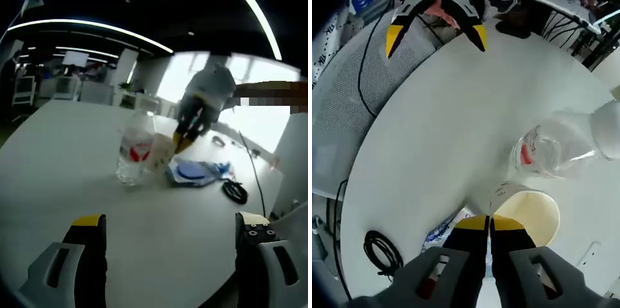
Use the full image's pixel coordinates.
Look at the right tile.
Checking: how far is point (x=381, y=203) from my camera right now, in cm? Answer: From the viewpoint of this photo, point (x=381, y=203) is 21.0cm away.
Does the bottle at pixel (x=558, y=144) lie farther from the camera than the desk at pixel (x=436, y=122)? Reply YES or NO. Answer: NO
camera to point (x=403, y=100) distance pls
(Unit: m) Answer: The distance from the camera to point (x=403, y=100) is 0.236m.
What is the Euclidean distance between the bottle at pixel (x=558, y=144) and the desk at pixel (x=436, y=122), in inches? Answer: The straight-line distance between the bottle at pixel (x=558, y=144) and the desk at pixel (x=436, y=122) is 7.5in.
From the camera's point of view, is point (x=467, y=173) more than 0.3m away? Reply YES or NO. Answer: NO
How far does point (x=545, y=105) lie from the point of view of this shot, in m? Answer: Along the camera's viewing axis, point (x=545, y=105) is 0.217m out.
